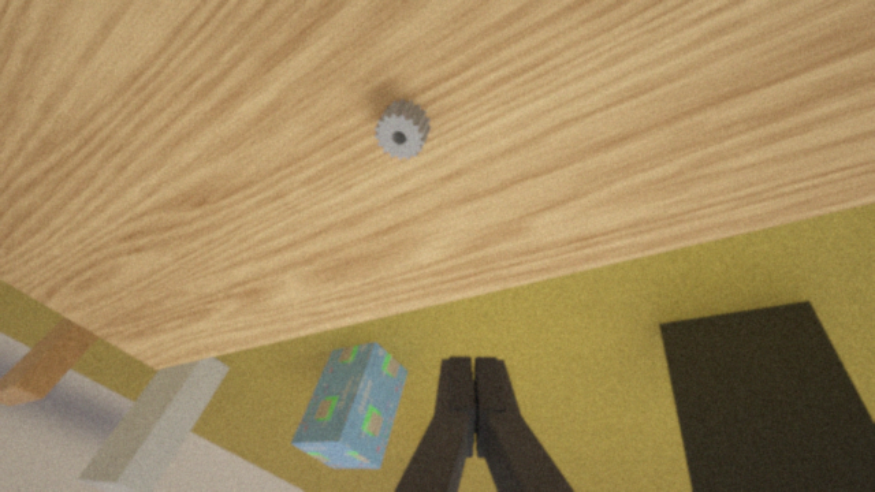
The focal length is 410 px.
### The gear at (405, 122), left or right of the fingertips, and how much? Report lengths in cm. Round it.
Left: 3 cm.

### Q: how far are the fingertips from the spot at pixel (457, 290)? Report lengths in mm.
215 mm.

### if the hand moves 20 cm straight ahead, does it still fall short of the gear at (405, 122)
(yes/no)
No.

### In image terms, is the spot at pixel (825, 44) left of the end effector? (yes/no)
No.

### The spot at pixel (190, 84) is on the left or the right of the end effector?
Left.

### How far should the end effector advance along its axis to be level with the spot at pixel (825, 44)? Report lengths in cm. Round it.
10 cm.

